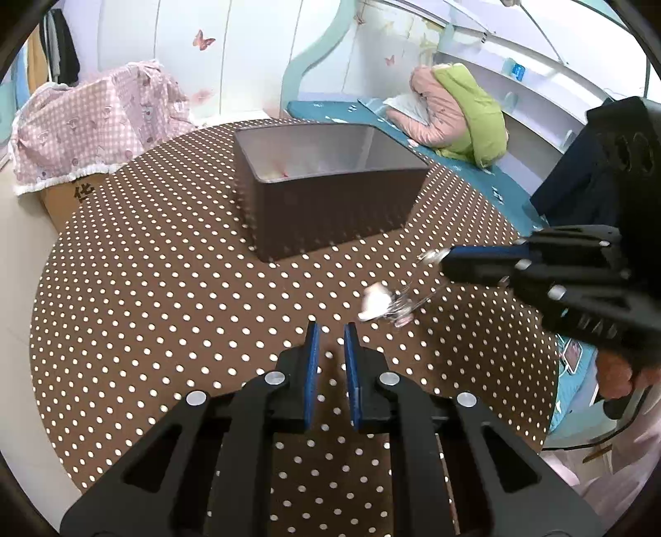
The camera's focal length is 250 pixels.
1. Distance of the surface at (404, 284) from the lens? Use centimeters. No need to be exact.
About 19 cm.
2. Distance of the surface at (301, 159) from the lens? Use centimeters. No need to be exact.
About 23 cm.
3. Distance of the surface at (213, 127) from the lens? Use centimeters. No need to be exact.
About 34 cm.
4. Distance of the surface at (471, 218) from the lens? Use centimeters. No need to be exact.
About 28 cm.
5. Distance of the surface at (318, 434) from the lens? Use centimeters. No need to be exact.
About 11 cm.
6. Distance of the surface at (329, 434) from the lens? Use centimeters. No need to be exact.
About 11 cm.
